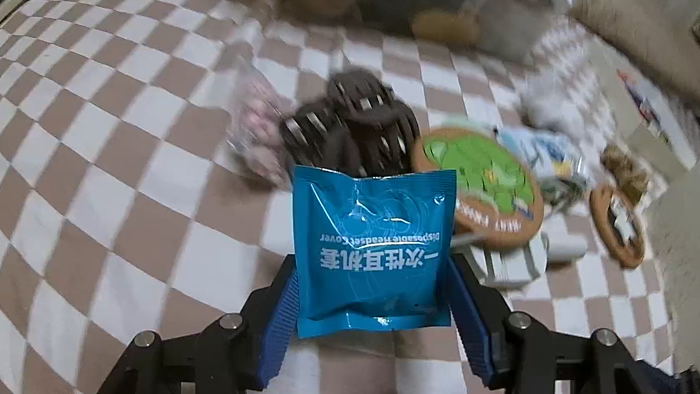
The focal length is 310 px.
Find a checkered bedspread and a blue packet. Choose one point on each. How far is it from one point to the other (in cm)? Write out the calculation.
Checkered bedspread: at (117, 219), depth ~ 12.0 cm
Blue packet: at (370, 240), depth ~ 10.6 cm
Offset in the image plane ~ 13.3 cm
Depth offset = 12.0 - 10.6 = 1.4 cm
Total distance = sqrt(offset in the image plane**2 + depth offset**2) = sqrt(13.3**2 + 1.4**2) = 13.4 cm
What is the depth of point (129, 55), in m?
0.179
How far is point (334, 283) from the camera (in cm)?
10.4
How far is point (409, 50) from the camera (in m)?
0.301
